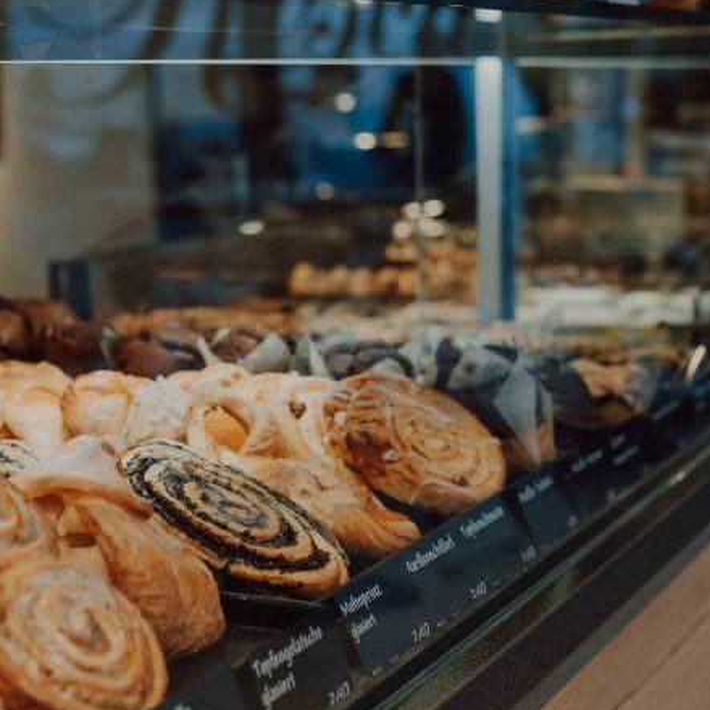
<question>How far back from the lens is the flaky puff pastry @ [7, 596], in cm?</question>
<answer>97.9 cm, roughly.</answer>
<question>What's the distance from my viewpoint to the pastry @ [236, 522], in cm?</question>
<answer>115.4 cm from the camera.</answer>
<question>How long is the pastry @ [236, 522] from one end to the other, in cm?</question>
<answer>I make the pastry @ [236, 522] about 12.7 cm.</answer>
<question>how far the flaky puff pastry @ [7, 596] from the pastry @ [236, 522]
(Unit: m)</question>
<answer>They're about 0.204 m apart.</answer>
